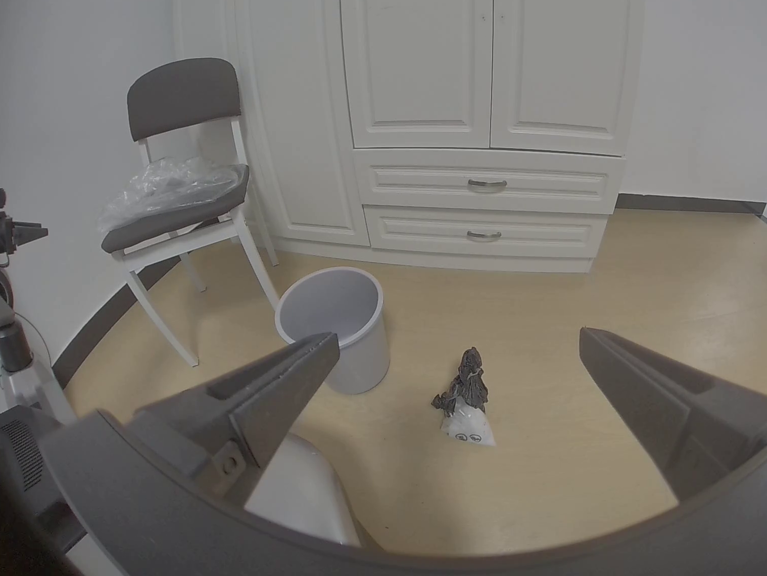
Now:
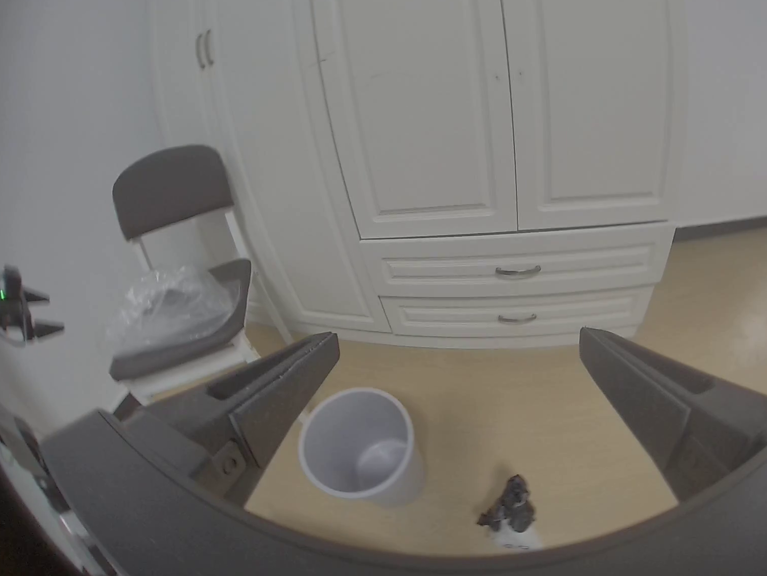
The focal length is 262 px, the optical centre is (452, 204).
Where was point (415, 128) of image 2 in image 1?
[413, 52]
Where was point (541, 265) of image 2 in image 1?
[507, 180]
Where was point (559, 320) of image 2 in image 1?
[521, 242]
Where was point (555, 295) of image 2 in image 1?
[518, 214]
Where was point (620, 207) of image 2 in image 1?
[577, 137]
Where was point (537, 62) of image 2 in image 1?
[516, 9]
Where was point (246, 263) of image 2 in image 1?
[245, 168]
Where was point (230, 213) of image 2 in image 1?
[236, 122]
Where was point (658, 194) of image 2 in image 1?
[611, 131]
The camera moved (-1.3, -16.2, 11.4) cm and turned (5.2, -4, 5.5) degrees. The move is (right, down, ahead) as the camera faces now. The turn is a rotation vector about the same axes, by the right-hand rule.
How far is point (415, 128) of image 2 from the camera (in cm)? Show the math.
Same point in image 1: (413, 52)
Lens distortion: too large to triangulate
Depth: about 53.3 cm
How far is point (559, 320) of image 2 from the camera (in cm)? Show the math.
Same point in image 1: (521, 242)
Lens distortion: too large to triangulate
Depth: about 69.1 cm
